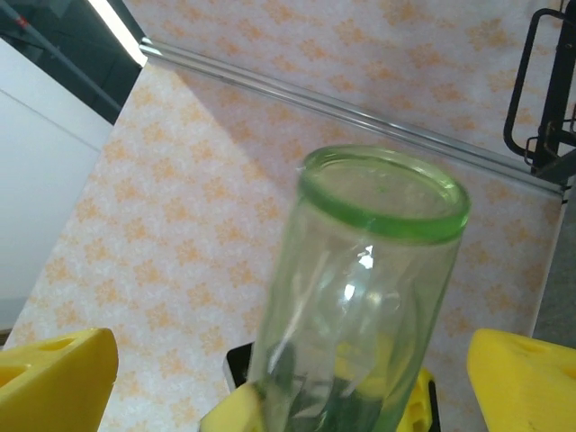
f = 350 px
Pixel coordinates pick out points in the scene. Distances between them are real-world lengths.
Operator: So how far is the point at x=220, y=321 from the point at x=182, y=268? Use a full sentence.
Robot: The distance of the point at x=220, y=321 from the point at x=182, y=268 is about 5.3 in.
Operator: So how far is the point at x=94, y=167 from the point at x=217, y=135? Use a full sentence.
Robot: The distance of the point at x=94, y=167 from the point at x=217, y=135 is about 11.2 in.
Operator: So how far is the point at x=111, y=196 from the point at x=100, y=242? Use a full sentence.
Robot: The distance of the point at x=111, y=196 from the point at x=100, y=242 is about 4.0 in.
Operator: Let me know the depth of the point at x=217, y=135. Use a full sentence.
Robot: In this image, the depth of the point at x=217, y=135 is roughly 30.6 in.
